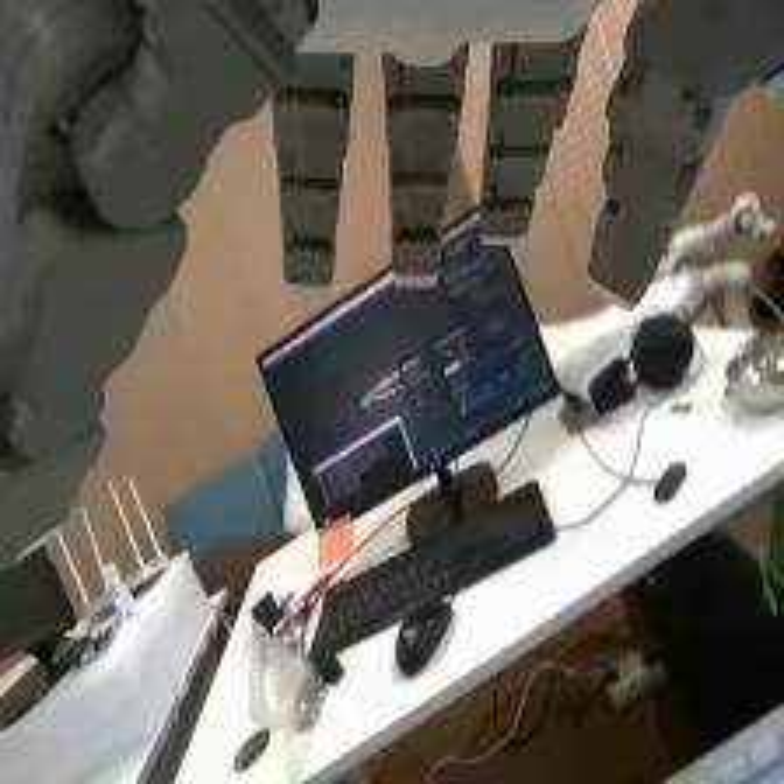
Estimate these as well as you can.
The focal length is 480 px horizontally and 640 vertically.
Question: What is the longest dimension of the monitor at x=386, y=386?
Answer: 0.536 m

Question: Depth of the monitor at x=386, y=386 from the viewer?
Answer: 0.989 m

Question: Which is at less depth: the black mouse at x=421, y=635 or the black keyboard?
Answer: The black mouse

